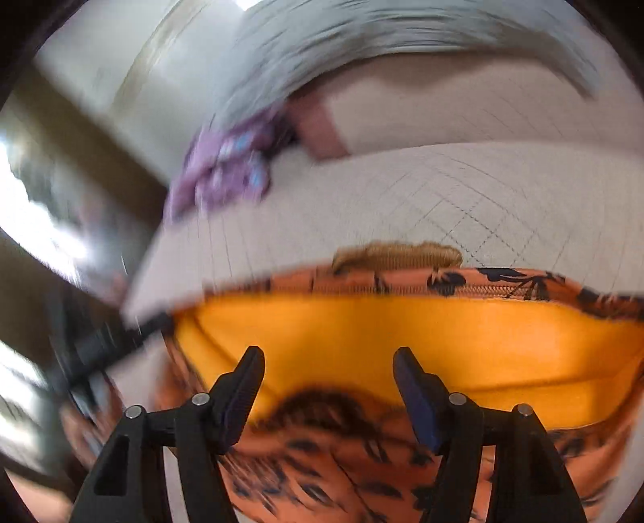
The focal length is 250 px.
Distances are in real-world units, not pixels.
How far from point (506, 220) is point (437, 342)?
0.479ft

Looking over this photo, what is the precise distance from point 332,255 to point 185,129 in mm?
924

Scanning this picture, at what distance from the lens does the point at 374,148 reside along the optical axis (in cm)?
35.6

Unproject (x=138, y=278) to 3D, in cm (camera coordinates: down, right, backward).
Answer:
(-1.3, -54.5, -56.5)

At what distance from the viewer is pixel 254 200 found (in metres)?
0.408

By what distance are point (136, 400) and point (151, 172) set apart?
3.228 feet

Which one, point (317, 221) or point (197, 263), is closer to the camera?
point (317, 221)

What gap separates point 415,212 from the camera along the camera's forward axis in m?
0.244

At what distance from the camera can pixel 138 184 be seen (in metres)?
0.783

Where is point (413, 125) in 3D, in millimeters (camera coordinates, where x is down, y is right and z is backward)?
(-239, 132, -302)

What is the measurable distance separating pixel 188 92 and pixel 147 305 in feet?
2.373

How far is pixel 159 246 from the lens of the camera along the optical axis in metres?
0.562

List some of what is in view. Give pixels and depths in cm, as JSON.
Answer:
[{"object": "brown collar", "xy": [399, 254], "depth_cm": 20.0}]

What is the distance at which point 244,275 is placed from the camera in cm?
31.7

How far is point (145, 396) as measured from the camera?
295mm

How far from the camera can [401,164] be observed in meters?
0.299

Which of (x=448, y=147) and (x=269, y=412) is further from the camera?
(x=448, y=147)

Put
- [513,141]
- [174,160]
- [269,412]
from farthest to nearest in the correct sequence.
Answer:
[174,160] > [513,141] > [269,412]
